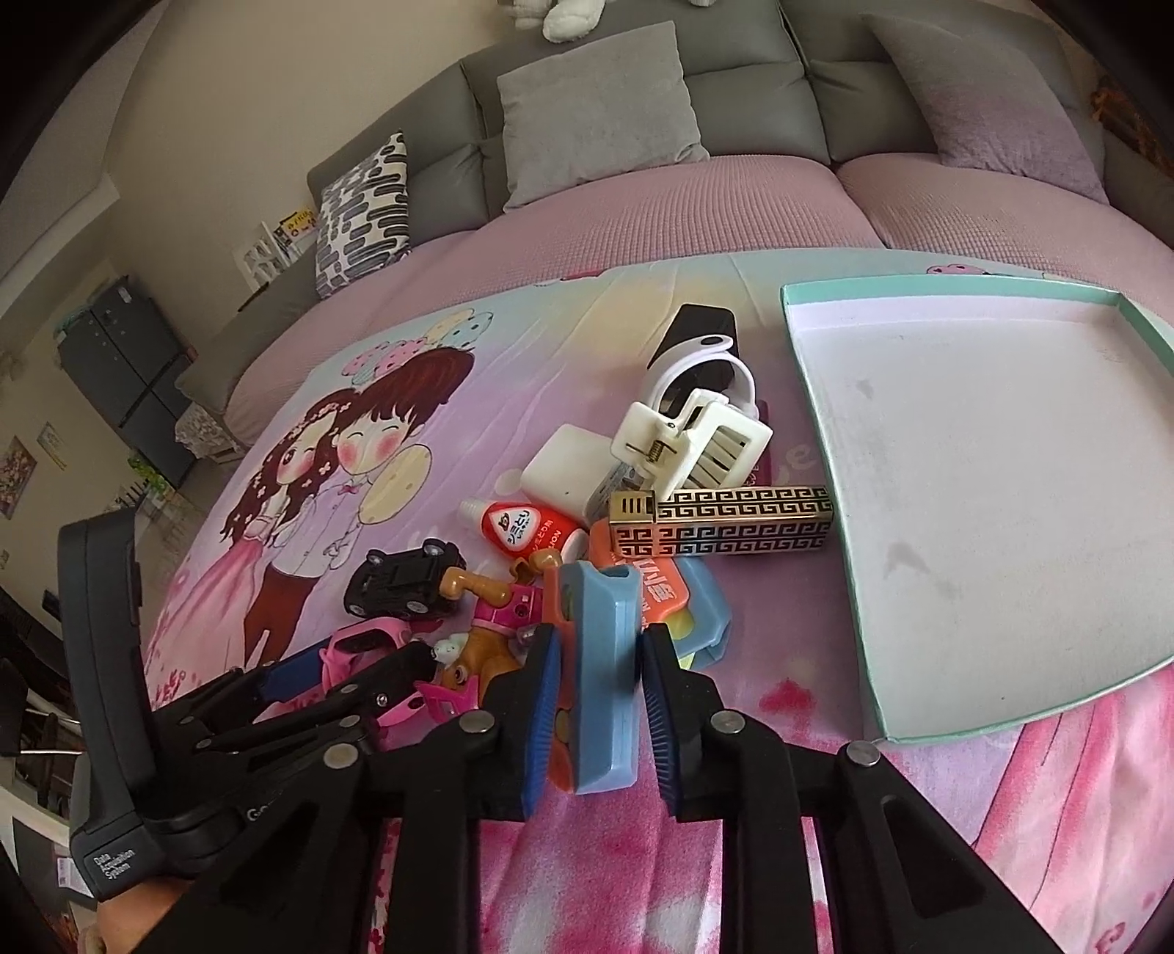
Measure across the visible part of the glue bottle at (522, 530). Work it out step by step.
Physical span ≈ 2.6 cm
Edge pixels: (520, 557), (526, 502)
Span in the image = √((526 - 520)² + (557 - 502)²) = 55 px
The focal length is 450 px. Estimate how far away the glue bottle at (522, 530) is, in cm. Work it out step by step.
Distance from the camera = focal length × physical span / span in the image = 450 × 2.6 / 55 = 21.3 cm
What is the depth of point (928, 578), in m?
0.13
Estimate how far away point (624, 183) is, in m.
0.58
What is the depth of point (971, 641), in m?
0.11
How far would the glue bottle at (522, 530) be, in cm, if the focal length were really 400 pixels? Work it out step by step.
Distance from the camera = focal length × physical span / span in the image = 400 × 2.6 / 55 = 18.9 cm
